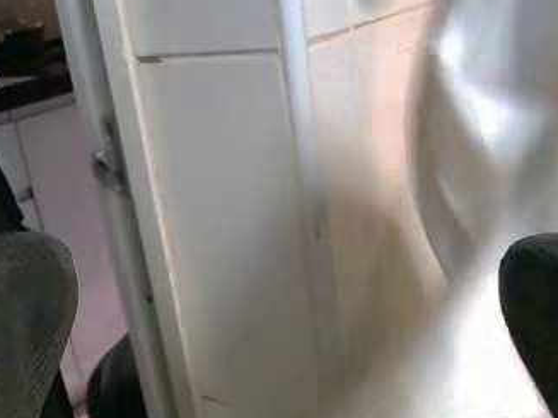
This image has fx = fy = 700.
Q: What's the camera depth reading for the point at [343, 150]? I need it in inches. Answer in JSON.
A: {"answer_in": 19}
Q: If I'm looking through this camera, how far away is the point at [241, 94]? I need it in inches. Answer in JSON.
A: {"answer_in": 18}
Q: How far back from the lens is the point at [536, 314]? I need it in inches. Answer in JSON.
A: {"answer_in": 4}
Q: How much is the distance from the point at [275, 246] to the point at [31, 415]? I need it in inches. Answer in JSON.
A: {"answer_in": 15}
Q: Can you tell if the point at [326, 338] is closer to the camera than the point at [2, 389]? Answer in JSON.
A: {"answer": false}
